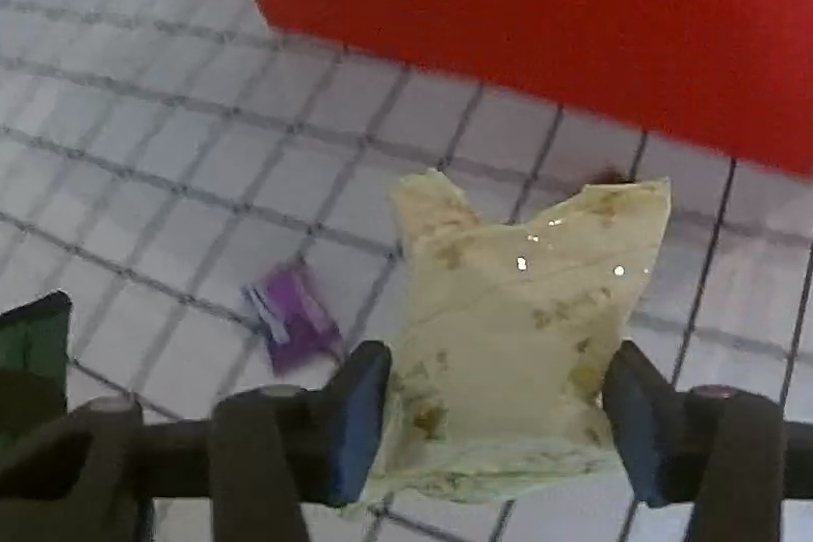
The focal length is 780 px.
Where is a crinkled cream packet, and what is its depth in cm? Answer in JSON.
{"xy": [517, 312], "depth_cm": 13.5}
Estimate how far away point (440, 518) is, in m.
0.233
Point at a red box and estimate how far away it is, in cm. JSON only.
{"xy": [547, 10], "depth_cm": 27.8}
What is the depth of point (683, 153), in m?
0.310
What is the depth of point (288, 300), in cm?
28.1
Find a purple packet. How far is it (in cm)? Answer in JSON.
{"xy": [294, 312], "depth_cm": 27.8}
